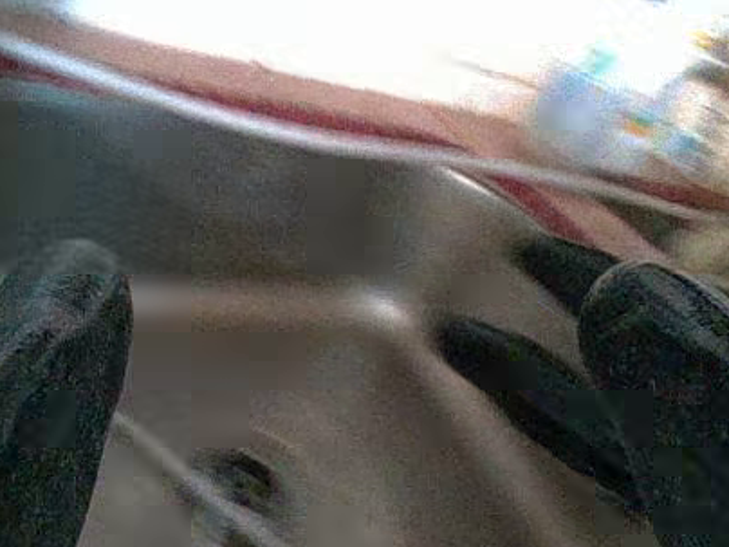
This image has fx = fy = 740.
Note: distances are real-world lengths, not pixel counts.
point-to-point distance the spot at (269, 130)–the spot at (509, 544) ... 0.29 m
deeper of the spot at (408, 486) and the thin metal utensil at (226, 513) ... The spot at (408, 486)
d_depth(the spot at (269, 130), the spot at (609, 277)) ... 0.33 m
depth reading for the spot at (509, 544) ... 0.45 m
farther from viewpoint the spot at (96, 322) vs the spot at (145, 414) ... The spot at (145, 414)
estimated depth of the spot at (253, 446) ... 0.43 m
